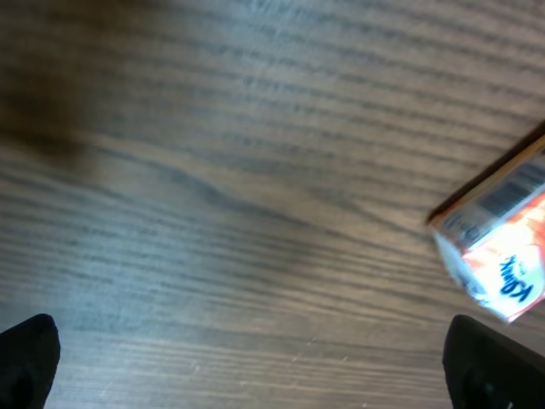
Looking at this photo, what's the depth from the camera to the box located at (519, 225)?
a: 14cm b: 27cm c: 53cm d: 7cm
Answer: a
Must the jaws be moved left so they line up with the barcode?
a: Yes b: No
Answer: b
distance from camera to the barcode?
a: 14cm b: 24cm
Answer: a
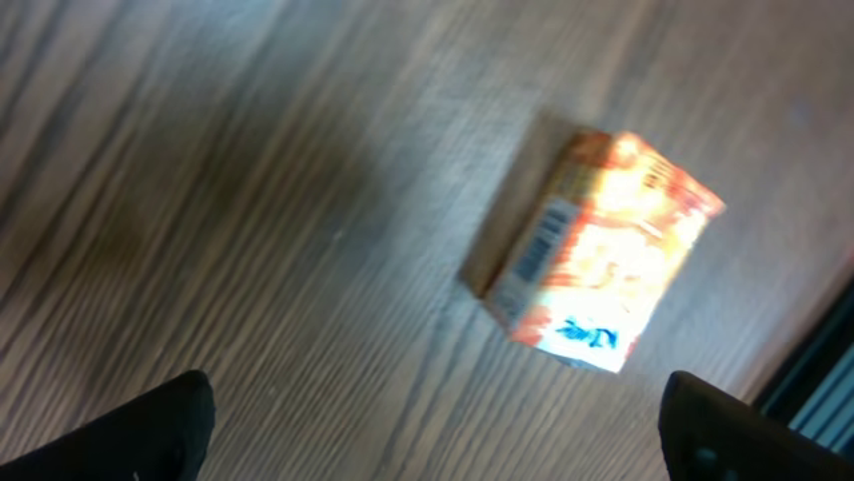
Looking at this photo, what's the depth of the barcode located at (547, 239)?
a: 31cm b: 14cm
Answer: b
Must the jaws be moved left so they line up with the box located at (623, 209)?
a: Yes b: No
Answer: b
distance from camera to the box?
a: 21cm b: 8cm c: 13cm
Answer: c
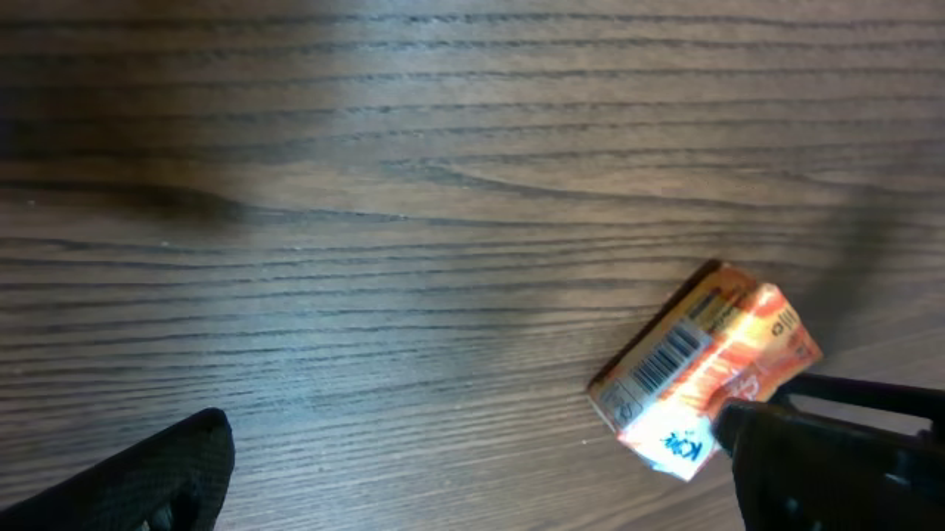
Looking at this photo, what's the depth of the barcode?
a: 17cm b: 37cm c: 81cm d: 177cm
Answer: a
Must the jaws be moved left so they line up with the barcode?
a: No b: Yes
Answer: a
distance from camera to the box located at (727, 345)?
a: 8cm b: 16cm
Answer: b
